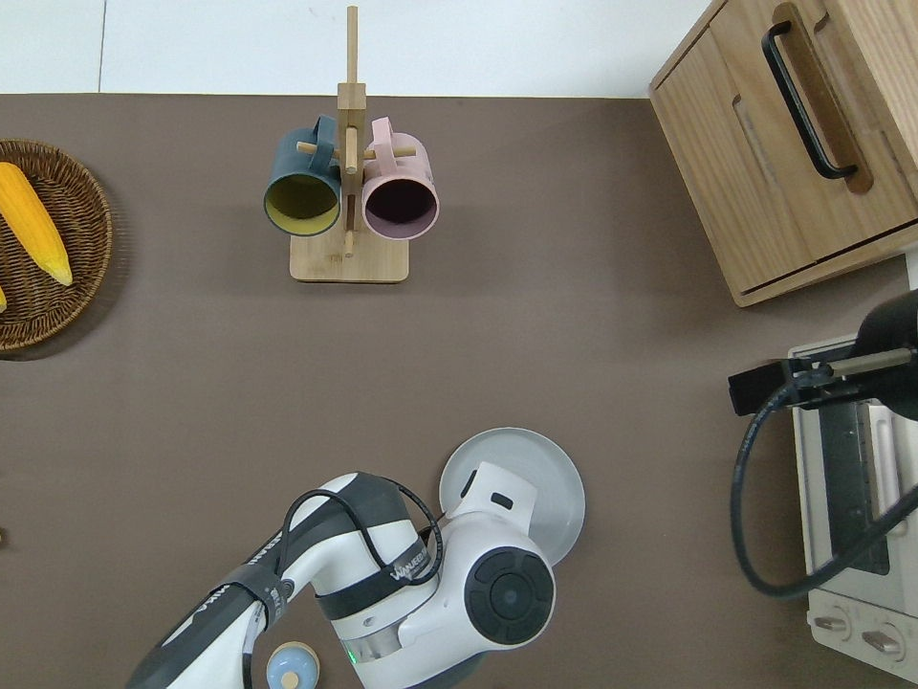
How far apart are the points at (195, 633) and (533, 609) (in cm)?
23.7
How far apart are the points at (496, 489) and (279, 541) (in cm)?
23.3
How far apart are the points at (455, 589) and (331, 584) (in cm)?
9.9
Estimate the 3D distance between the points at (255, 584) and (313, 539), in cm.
5.7
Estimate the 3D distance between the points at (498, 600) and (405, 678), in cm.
9.9
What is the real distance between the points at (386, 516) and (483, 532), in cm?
7.7
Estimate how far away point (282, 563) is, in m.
0.477
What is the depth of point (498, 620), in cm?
47.6
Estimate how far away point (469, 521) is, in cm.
59.6
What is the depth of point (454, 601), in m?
0.485
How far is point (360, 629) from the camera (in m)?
0.512
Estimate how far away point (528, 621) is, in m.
0.480
